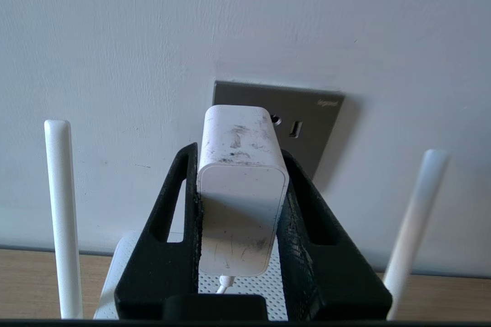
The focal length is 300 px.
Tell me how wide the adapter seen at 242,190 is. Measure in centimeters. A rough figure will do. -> ~3 cm
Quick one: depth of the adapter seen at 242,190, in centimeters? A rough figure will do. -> ~10 cm
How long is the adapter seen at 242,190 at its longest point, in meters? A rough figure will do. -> ~0.07 m
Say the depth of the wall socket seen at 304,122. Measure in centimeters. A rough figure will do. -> ~21 cm
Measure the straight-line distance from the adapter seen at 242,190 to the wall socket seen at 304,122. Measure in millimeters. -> ~132 mm
